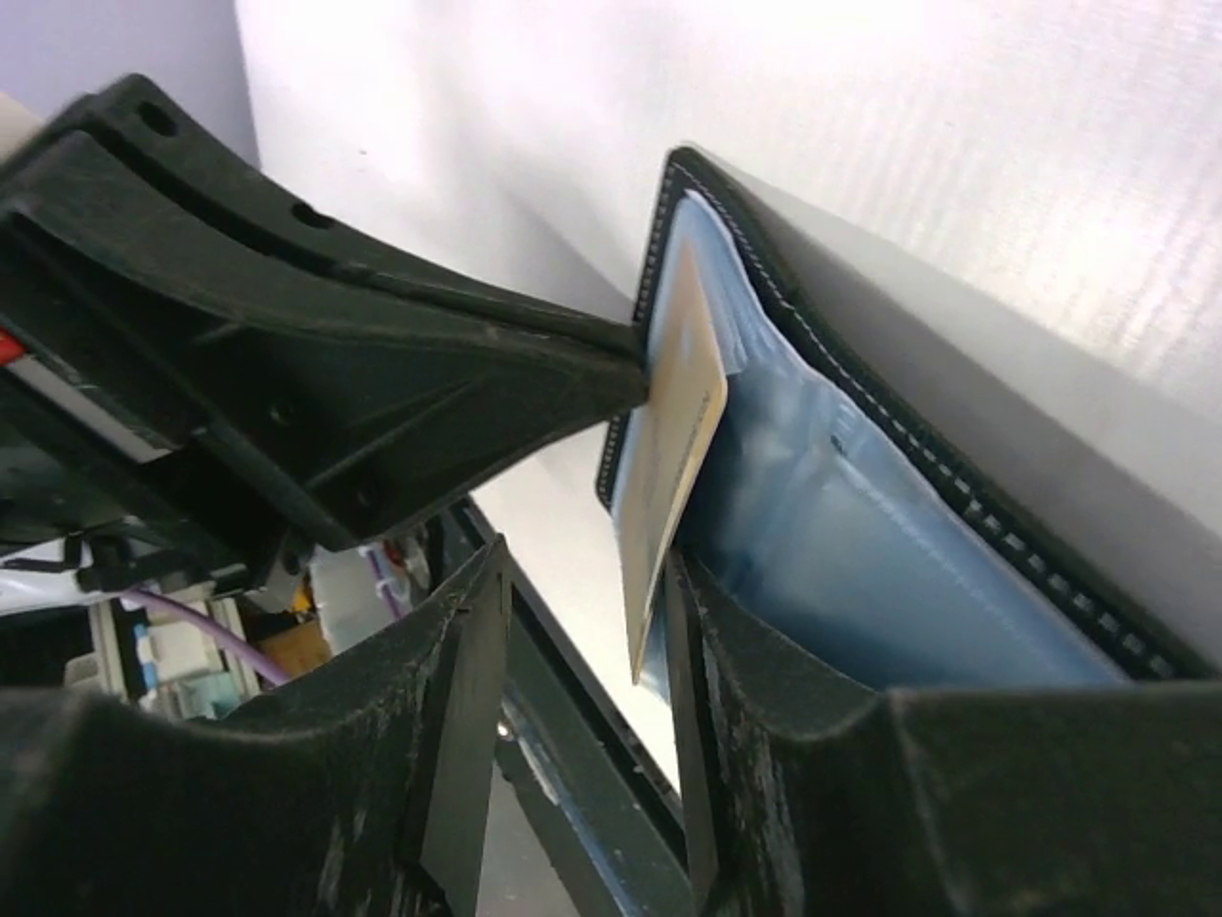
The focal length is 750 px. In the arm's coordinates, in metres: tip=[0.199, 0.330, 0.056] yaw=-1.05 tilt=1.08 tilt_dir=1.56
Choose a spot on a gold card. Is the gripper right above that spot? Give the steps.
Gold card: pixel (673, 428)
Spot straight below the gripper: (666, 535)
Gap right in the image ≈ -0.005 m
Gap up in the image ≈ 0.021 m
Image right, in the arm's axes = (cos(yaw), sin(yaw)) = (cos(-1.05), sin(-1.05)) = (0.498, -0.867)
Image up, in the arm's axes = (-sin(yaw), cos(yaw)) = (0.867, 0.498)
Move = gap right × image right + gap up × image up = -0.005 × (0.498, -0.867) + 0.021 × (0.867, 0.498) = (0.016, 0.015) m
New position = tip + move = (0.199, 0.330) + (0.016, 0.015) = (0.215, 0.345) m
Distance to move = √(0.016² + 0.015²) = 0.022 m
Lined up (within 0.02 m)? 0.022 ≥ 0.02, so no
